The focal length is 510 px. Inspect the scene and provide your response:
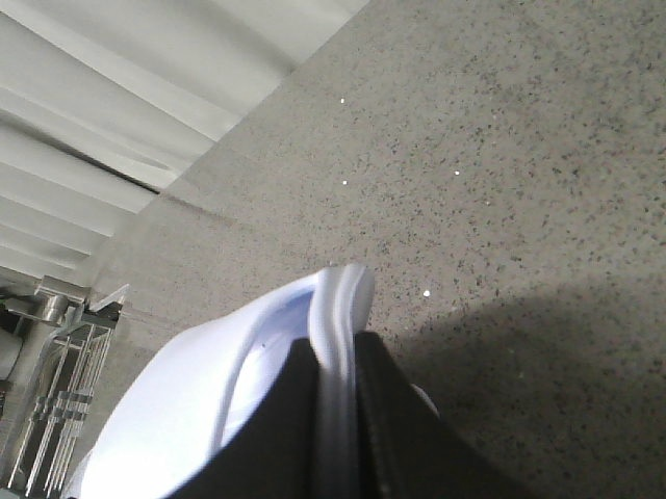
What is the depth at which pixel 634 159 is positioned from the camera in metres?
0.232

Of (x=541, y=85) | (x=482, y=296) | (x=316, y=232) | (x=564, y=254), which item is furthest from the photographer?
(x=316, y=232)

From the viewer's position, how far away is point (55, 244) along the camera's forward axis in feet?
3.884

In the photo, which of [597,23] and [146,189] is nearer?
[597,23]

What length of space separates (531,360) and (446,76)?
224mm

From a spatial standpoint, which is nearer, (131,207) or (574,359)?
(574,359)

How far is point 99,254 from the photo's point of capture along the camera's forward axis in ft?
3.757

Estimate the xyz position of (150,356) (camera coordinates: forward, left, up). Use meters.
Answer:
(0.625, 0.228, -0.143)

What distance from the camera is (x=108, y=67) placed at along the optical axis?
647mm

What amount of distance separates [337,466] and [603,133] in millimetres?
228

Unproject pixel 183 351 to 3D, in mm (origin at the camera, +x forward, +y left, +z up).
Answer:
(153, 46, -34)

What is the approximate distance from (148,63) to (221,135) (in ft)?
0.484

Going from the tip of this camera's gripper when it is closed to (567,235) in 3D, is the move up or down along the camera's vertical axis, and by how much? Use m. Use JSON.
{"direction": "up", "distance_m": 0.033}

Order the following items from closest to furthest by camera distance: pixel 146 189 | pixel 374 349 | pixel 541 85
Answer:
pixel 374 349 → pixel 541 85 → pixel 146 189

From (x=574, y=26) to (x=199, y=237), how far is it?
497 mm

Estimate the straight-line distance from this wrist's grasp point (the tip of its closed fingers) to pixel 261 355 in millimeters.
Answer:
26

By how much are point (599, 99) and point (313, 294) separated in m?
0.218

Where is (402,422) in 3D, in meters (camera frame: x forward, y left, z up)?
(0.079, -0.010, -0.028)

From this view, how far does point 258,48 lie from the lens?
617 millimetres

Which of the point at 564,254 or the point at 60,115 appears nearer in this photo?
the point at 564,254

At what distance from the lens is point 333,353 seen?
100mm

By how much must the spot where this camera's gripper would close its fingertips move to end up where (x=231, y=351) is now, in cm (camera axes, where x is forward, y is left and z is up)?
(1.6, 2.8, 0.2)

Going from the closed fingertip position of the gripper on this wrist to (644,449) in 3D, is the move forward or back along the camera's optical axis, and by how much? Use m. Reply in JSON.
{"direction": "forward", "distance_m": 0.066}

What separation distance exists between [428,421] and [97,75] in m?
0.727

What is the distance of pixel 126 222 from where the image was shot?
1.045 meters

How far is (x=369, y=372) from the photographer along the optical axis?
9.5 cm

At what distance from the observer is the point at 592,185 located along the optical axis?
9.59 inches
